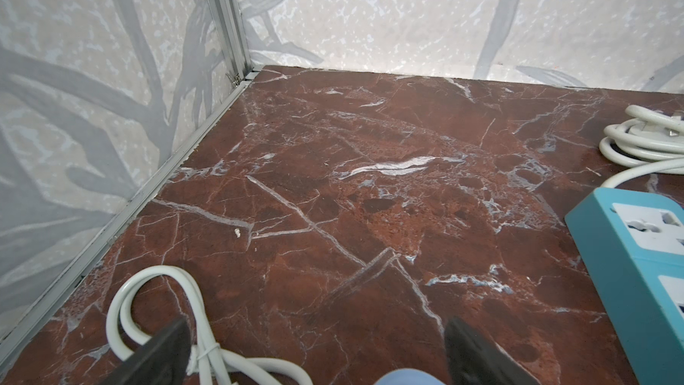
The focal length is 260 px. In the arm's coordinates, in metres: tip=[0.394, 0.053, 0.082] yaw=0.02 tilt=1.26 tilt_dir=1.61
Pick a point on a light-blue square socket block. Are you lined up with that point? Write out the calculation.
Light-blue square socket block: at (621, 235)
Where the gripper would land if it went straight down: (323, 380)
Error right in the picture ≈ 0.189 m
Error up in the picture ≈ 0.060 m
Picture right, in the arm's axes = (cos(yaw), sin(yaw)) = (cos(0.02), sin(0.02)) = (1.000, 0.020)
Picture up, in the arm's axes = (-sin(yaw), cos(yaw)) = (-0.020, 1.000)
Move = error right × picture right + error up × picture up = 0.189 × (1.000, 0.020) + 0.060 × (-0.020, 1.000) = (0.188, 0.064) m
New position = tip + move = (0.394, 0.053) + (0.188, 0.064) = (0.582, 0.117) m
Length of the move = √(0.188² + 0.064²) = 0.199 m
Lined up (within 0.02 m)? 0.199 ≥ 0.02, so no
